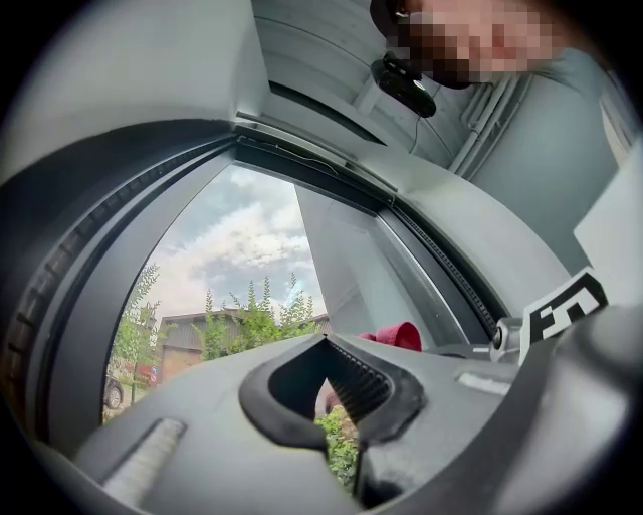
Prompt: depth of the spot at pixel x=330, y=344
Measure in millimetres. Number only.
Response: 97

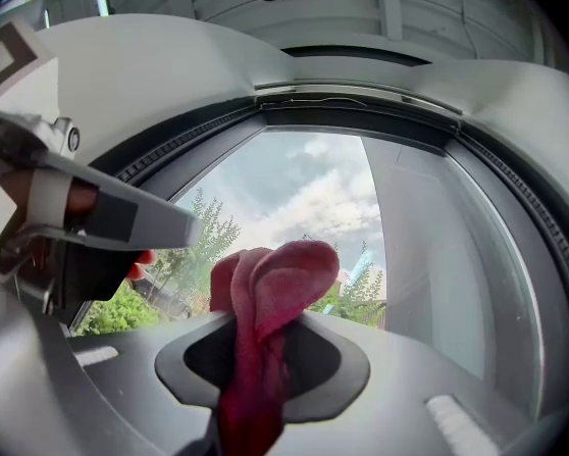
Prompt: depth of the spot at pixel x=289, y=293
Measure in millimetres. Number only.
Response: 80

